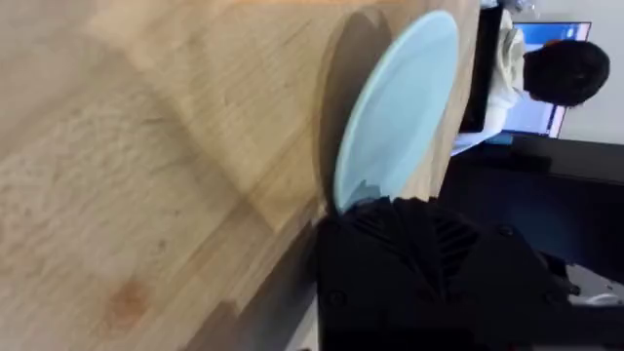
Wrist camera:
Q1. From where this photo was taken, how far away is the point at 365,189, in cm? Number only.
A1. 18.4

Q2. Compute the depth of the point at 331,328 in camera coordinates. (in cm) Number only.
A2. 11.7

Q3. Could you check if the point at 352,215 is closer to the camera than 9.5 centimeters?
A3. No.

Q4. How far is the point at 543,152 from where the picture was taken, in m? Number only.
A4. 2.007

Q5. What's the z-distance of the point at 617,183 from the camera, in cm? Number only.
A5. 177.3

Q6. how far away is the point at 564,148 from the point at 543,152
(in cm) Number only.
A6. 10.1

